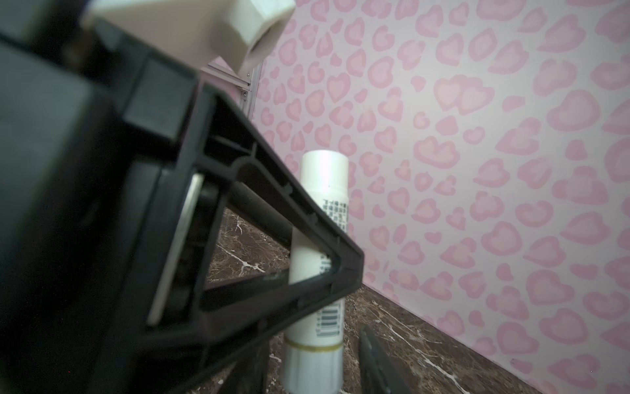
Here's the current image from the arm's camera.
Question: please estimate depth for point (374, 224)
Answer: Maybe 24.4 inches.

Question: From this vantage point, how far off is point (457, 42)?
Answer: I'd estimate 19.9 inches.

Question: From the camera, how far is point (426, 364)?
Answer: It's about 16.8 inches away.

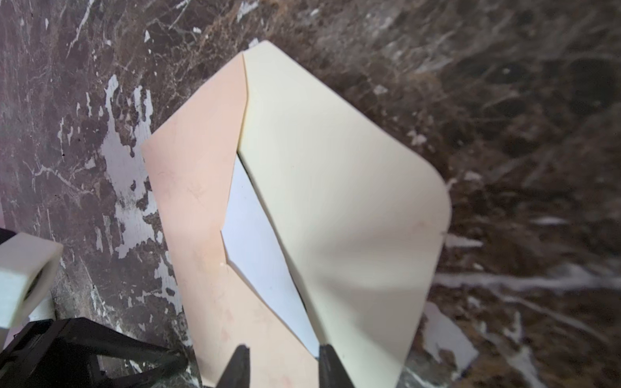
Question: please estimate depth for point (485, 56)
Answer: Maybe 3.3 inches.

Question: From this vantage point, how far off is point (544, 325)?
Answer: I'd estimate 3.4 inches.

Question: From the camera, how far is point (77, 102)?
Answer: It's about 8.8 inches away.

